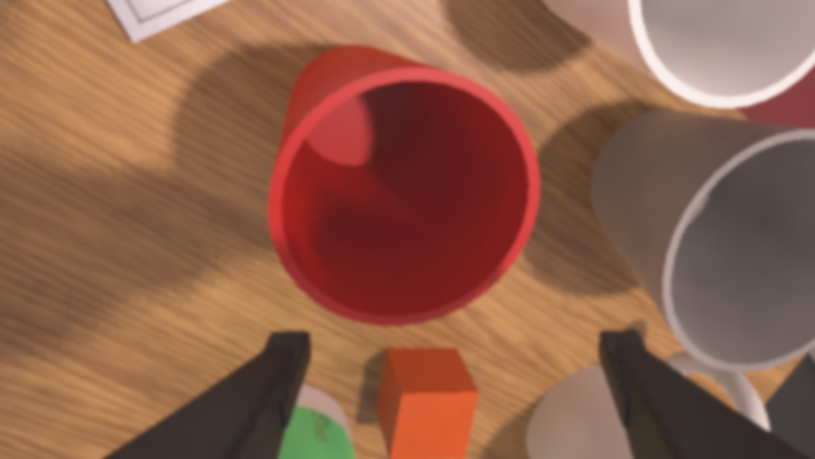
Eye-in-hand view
Prompt: whats the distance gripper tips -> point <343, 330>
Report lengths in mm.
Response: About 153 mm.

Prompt: does the gripper's pointing line pass within 47 mm of the cube @ <426, 403>
Response: No.

Prompt: In this picture, the cup @ <397, 186> is left of the gripper or right?
Response: Left.

Prompt: Operator check: the cup @ <748, 233> left or right of TCP?
Response: Right.

Prompt: From the fingertips, how far forward (along the gripper axis) is the cube @ <426, 403> in mm?
Response: About 103 mm.

